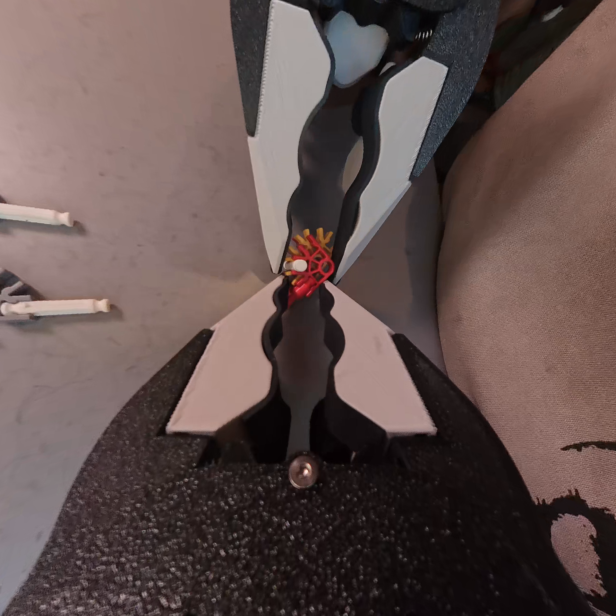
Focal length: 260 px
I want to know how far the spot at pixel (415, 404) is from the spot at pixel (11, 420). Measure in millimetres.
About 149 mm, straight-line.
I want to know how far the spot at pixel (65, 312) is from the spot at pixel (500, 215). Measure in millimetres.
About 251 mm, straight-line.
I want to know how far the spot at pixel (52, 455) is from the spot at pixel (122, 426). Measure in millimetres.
About 75 mm, straight-line.
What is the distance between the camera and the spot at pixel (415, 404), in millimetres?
Maybe 70 mm.
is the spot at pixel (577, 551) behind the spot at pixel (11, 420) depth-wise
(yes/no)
Yes.
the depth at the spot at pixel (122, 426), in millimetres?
Maybe 64 mm.
